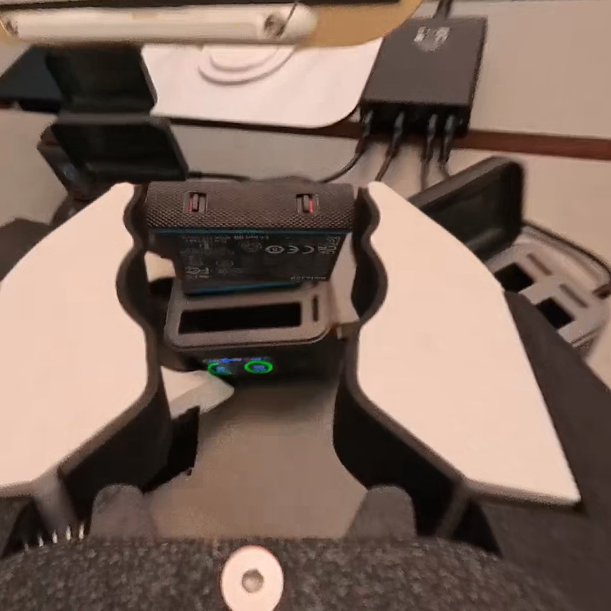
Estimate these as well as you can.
In the actual world, the point at 101,339 is how far from the point at 410,73?
31.7 cm.
Length of the straight line joining the point at 438,245 and the point at 48,85?
48.2 cm.
Less than 6 cm between the lens and the point at 335,442?
No.
Distance, the point at 335,442 to the point at 161,49?
46.6 cm.
What distance separates the point at 161,49 from the camera?
44.1 cm.
Looking at this photo, would you say the point at 48,85 is nearer to the camera than the point at 438,245?
No.
what is distance of the point at 410,73 to the camera
33.2 cm.
Depth-wise, the point at 101,339 or the point at 191,147: which comes first?
The point at 101,339.
